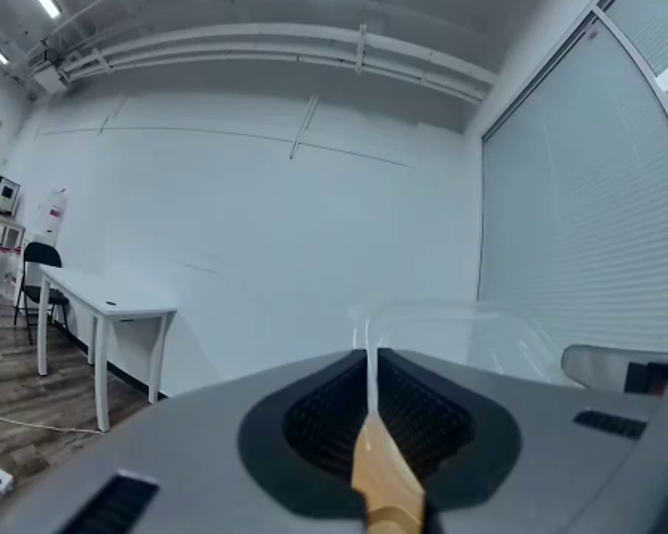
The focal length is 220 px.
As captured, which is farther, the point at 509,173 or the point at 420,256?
the point at 420,256

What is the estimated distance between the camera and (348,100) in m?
1.605

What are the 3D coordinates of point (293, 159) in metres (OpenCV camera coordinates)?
(-0.310, -0.775, 1.533)

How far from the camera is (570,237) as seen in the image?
1.795ft

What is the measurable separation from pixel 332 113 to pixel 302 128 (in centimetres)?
28.3

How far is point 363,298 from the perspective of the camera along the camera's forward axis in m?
1.409

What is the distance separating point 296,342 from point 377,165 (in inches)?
52.79

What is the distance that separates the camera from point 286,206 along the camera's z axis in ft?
4.885

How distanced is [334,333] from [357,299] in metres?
0.260

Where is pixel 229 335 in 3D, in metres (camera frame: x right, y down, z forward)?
(-0.670, 0.442, 1.393)

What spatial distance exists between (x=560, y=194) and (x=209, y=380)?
7.076 feet

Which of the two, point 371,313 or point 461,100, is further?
point 461,100

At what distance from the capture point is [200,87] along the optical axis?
1.657m

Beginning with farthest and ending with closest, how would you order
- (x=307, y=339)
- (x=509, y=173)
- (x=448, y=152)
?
(x=448, y=152) → (x=307, y=339) → (x=509, y=173)

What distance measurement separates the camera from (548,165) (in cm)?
66.3

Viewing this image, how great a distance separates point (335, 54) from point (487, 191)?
4.738 ft

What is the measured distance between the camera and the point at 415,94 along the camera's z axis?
1.613 meters

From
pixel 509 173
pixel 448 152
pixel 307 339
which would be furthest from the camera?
pixel 448 152

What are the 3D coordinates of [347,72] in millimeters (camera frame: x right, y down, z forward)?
(66, -1815, 1651)

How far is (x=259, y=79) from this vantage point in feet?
5.406

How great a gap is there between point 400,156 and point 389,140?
0.173 m

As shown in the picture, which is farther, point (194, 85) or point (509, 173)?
point (194, 85)

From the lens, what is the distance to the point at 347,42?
43.07 inches
